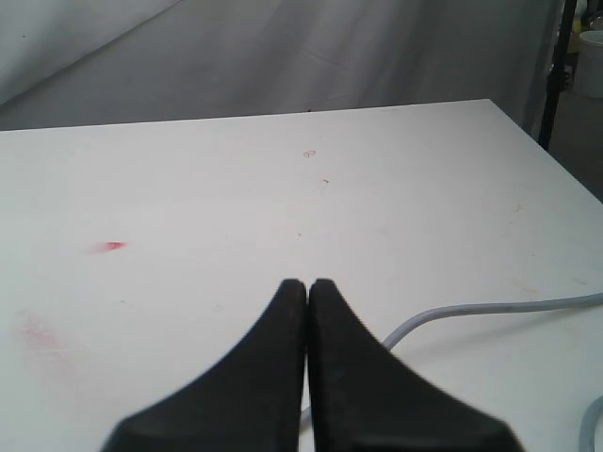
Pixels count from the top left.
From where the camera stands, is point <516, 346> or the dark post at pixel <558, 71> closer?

point <516, 346>

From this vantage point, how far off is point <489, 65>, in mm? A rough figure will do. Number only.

965

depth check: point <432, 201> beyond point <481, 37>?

no

